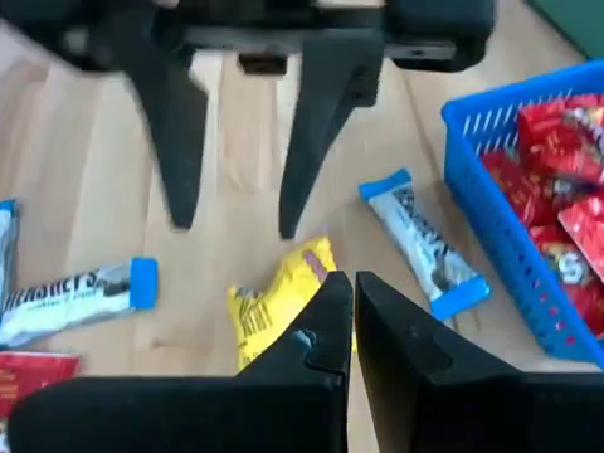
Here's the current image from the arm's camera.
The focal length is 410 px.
- the spot at (146, 312) depth from viewpoint: 23cm
- the spot at (502, 215) camera distance: 19cm
- the spot at (449, 29) compared to the spot at (341, 209), nearer: the spot at (449, 29)
- the spot at (391, 384) compared to the spot at (561, 311), nearer: the spot at (391, 384)
- distance camera to the spot at (505, 290): 23cm
- measured distance the spot at (391, 384) to the spot at (341, 209): 19cm
